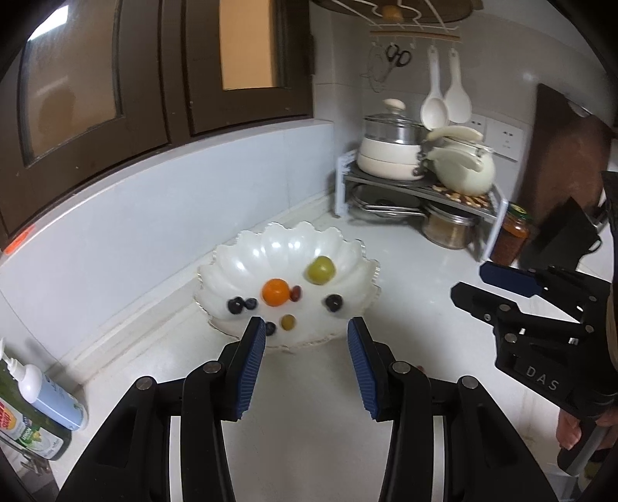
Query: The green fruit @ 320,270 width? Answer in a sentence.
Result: Side to side, the width of the green fruit @ 320,270 is about 50 millimeters.
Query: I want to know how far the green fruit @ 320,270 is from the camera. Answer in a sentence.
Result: The camera is separated from the green fruit @ 320,270 by 392 millimeters.
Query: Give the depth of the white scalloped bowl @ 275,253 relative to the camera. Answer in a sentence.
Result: The distance from the camera to the white scalloped bowl @ 275,253 is 461 millimeters.
